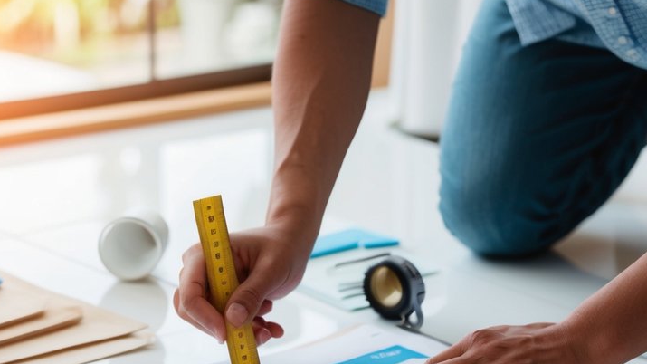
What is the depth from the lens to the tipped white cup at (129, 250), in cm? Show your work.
Edges: (97, 243), (168, 243)
Physical size across the line of sight ≈ 10.6 cm
Apparent size = 168 − 97 = 71 px
Focal length ≈ 1190 px
Depth = focal length × physical size / apparent size = 1190 × 10.6 / 71 = 177.7 cm
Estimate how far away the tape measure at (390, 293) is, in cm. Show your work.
Edges: (401, 256), (401, 325)
Physical size across the line of sight ≈ 9.2 cm
Apparent size = 325 − 256 = 69 px
Depth = focal length × physical size / apparent size = 1190 × 9.2 / 69 = 158.7 cm
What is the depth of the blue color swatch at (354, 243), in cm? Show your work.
Edges: (310, 253), (398, 240)
Physical size across the line of sight ≈ 14.7 cm
Apparent size = √((398 − 310)² + (253 − 240)²) = 89 px
Depth = focal length × physical size / apparent size = 1190 × 14.7 / 89 = 196.6 cm
